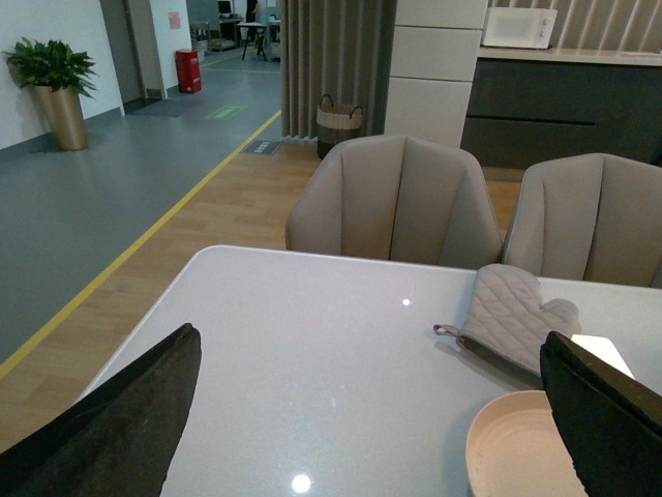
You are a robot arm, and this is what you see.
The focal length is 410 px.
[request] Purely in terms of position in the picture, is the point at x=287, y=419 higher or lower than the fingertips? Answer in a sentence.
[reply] In the picture, the point at x=287, y=419 appears lower than the fingertips.
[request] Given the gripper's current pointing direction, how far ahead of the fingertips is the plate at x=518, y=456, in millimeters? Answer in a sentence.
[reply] In the gripper's forward direction, the gap from the tips to the plate at x=518, y=456 measures 198 millimeters.
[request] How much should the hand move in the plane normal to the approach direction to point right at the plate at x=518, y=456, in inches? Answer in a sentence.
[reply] To center the plate at x=518, y=456 on the tool axis, the gripper moves 7.7 inches to the right and 13.5 inches down.
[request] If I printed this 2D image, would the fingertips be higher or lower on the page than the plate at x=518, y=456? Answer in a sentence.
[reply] The fingertips are higher in the 2D image.
